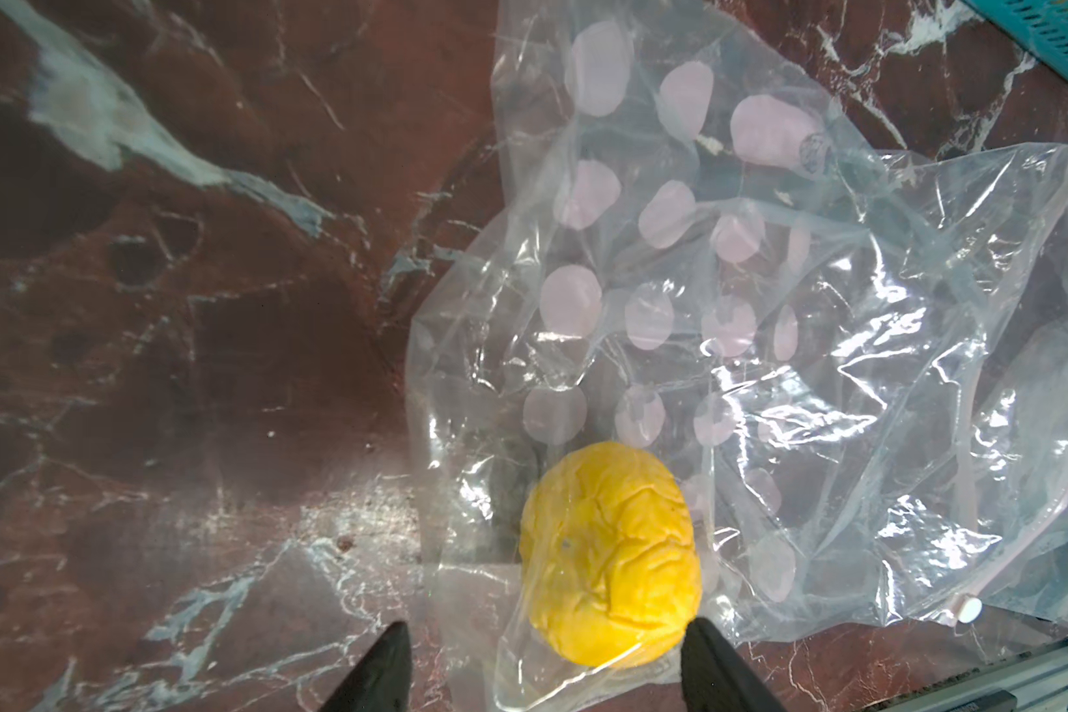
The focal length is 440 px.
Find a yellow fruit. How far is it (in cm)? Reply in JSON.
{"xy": [612, 568], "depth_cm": 13.4}
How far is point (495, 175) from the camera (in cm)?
15.3
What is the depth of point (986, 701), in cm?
41.6
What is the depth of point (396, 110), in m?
0.137
